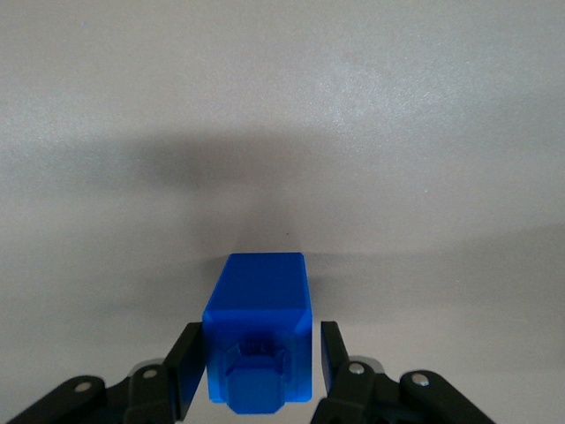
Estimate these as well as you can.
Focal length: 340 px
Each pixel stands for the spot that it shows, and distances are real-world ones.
Query: What's the spatial distance between point (372, 49) and point (387, 336)? Roughly is fine.
Result: about 173 mm
Query: What's the spatial distance between point (66, 363) and point (377, 243)? Roughly is fine.
Result: about 220 mm
Query: What's the spatial distance between point (28, 313) and point (247, 142)? Roughly is fine.
Result: about 181 mm
Query: Say whether point (372, 49) sits closer to the lens than point (66, 363) does. (Y/N)
Result: Y
Query: Work out how far point (137, 150) is from the camera's viewpoint. Roughly is fine.
Result: about 194 mm
